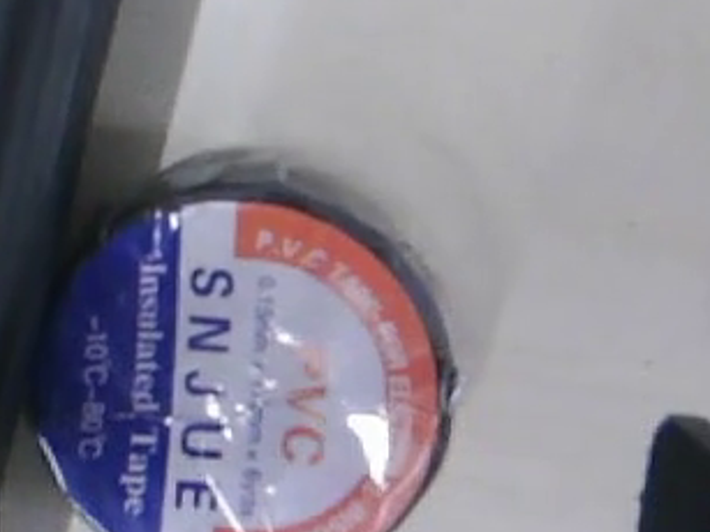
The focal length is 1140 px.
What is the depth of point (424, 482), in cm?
13.8
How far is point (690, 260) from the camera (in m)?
0.148
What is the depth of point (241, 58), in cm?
14.5
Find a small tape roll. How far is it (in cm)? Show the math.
Position in the image: (246, 373)
Opposite edges: (103, 232), (387, 531)
Apparent span = sqrt((387 - 103)^2 + (531 - 232)^2) = 412 px
True span ≈ 5.0 cm
Distance = focal length * true span / apparent span = 1140 * 5.0 / 412 = 13.8 cm
